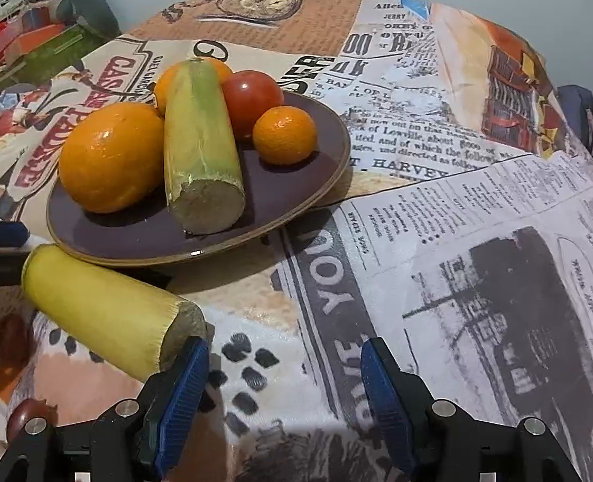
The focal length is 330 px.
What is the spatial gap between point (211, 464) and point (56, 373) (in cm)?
8.6

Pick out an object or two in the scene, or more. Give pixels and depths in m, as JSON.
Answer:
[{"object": "tomato", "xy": [253, 95], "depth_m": 0.185}, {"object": "dark plate", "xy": [293, 180], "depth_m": 0.171}]

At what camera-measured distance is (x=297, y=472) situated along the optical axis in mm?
96

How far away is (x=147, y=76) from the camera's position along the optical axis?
339 millimetres

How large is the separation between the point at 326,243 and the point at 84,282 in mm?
112

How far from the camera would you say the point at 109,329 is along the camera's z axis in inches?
4.12

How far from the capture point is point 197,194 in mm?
127

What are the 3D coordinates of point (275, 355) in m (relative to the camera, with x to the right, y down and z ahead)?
(-0.008, 0.045, 0.123)

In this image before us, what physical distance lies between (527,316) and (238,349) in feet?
0.44

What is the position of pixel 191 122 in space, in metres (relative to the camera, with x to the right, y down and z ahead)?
(-0.049, -0.056, 0.141)

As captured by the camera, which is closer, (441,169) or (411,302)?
(411,302)

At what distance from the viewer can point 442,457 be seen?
0.182 feet

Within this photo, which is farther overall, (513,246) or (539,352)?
(513,246)

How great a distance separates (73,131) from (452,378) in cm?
22.4

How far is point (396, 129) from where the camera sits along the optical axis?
0.22m

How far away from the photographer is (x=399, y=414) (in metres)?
0.07

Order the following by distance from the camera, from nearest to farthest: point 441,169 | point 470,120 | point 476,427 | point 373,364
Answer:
point 476,427, point 373,364, point 441,169, point 470,120

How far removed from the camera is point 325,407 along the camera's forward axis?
0.365 ft
